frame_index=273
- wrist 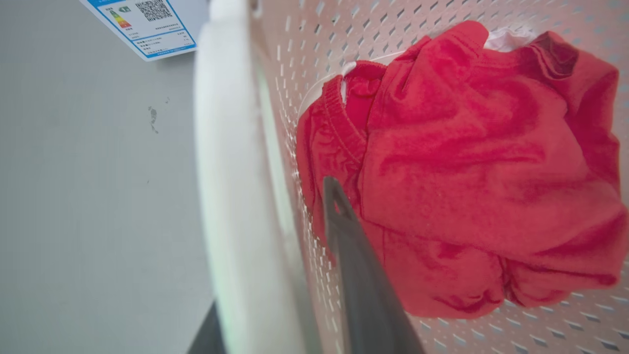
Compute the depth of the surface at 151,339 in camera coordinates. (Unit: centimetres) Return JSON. {"answer_cm": 32.1}
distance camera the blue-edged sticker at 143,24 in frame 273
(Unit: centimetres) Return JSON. {"answer_cm": 28.9}
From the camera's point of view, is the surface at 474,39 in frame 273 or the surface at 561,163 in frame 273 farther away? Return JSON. {"answer": "surface at 474,39 in frame 273"}
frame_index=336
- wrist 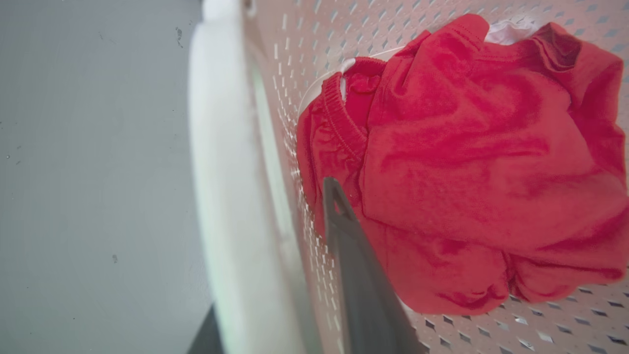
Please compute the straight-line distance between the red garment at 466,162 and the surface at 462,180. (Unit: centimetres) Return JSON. {"answer_cm": 1.7}
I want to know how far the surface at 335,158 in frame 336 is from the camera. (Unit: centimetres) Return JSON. {"answer_cm": 20.9}
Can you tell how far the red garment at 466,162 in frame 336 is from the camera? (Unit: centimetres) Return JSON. {"answer_cm": 17.9}
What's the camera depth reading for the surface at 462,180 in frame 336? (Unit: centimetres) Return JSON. {"answer_cm": 17.1}
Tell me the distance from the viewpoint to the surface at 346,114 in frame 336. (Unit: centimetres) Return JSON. {"answer_cm": 20.4}
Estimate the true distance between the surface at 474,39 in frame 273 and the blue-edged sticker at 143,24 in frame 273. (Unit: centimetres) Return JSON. {"answer_cm": 36.7}
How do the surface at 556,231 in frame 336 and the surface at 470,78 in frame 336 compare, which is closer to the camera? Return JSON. {"answer": "surface at 556,231 in frame 336"}
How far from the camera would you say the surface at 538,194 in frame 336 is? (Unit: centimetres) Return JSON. {"answer_cm": 16.2}
